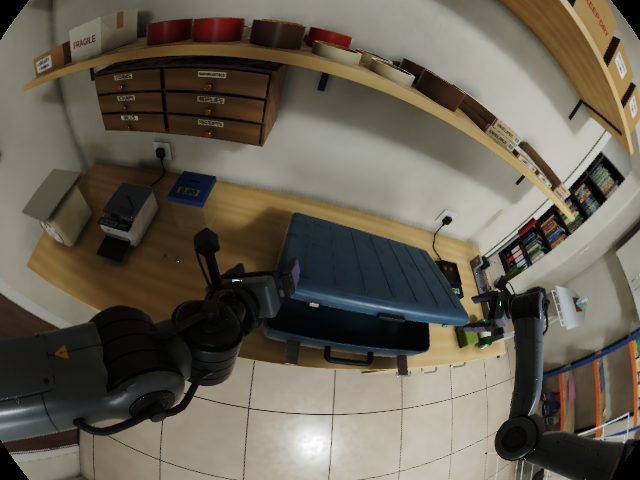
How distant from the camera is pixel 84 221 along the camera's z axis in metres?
0.51

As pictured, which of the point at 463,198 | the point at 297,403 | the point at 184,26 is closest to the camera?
the point at 184,26

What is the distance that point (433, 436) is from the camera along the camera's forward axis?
106.9cm

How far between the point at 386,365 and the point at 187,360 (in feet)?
2.00

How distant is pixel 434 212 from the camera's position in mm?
904

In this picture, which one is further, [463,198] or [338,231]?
[463,198]

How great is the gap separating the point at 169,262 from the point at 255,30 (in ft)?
2.10

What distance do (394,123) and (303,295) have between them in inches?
22.34

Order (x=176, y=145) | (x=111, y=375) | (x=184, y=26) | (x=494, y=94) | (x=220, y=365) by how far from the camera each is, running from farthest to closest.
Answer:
(x=176, y=145)
(x=494, y=94)
(x=184, y=26)
(x=220, y=365)
(x=111, y=375)

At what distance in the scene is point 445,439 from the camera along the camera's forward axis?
3.466 ft

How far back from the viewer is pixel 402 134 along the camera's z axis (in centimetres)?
63.5

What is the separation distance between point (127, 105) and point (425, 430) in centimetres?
225.6

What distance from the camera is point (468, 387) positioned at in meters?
1.35

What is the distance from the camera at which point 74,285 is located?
41.4 centimetres

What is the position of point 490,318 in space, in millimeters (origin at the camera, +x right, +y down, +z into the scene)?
(454, 209, 461)

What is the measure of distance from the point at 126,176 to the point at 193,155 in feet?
1.18

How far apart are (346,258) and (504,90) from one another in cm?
72.5

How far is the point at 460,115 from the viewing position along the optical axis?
364 millimetres

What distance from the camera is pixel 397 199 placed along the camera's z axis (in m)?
0.86

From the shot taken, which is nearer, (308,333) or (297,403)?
(308,333)

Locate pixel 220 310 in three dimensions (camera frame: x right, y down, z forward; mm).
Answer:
(-93, 66, 191)

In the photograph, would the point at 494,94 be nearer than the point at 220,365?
No

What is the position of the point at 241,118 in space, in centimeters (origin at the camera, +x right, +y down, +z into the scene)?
(-18.0, -27.9, 45.0)
